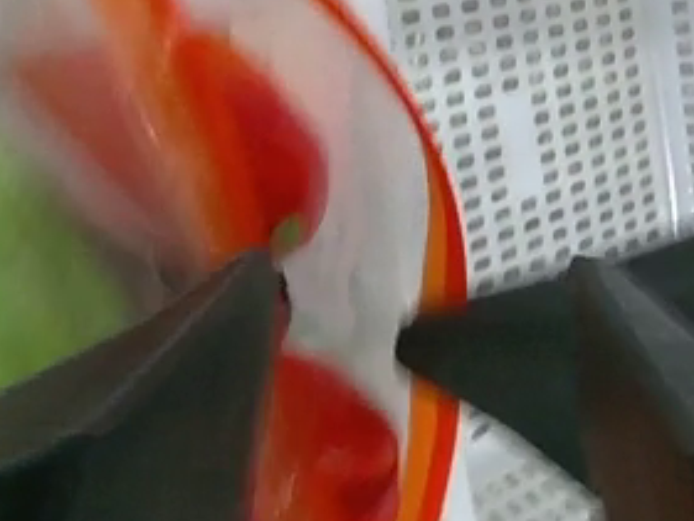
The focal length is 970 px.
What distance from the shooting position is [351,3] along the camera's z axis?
26.8 centimetres

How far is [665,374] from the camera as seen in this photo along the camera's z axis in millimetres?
102

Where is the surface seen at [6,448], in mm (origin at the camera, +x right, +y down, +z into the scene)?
(-27, 15, 81)

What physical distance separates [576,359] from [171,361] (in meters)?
0.09

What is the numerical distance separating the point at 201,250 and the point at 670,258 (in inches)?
3.48

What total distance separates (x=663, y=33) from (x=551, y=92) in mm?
76

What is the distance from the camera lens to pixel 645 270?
17.7cm

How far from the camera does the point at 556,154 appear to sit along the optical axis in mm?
448

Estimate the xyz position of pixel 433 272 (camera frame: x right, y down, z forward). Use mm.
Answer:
(18, 2, 199)

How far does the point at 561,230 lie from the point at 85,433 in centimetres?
38.8

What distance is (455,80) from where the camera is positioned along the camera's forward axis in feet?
1.37

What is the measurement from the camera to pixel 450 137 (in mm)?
415

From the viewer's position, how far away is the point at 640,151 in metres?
0.48

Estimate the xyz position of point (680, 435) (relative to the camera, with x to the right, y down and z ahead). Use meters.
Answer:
(0.033, 0.017, 0.094)

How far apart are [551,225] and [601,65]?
0.08 meters

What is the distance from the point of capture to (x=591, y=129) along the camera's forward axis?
1.498ft

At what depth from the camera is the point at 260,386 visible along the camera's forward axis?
0.16 m
